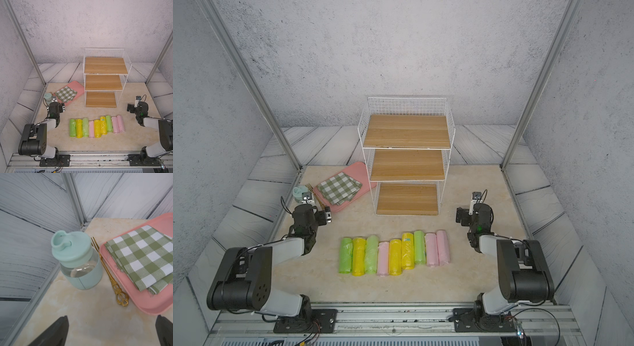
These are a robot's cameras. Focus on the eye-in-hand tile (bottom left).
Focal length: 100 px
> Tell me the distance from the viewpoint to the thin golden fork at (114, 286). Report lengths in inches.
around 7.8 in
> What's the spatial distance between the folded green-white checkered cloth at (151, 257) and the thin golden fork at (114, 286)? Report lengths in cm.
around 11.0 cm
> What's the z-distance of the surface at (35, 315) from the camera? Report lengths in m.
around 0.221 m
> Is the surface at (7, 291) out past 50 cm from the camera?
nope
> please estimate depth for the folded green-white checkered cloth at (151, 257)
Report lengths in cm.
around 20.2 cm
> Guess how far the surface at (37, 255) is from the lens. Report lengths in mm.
around 320 mm
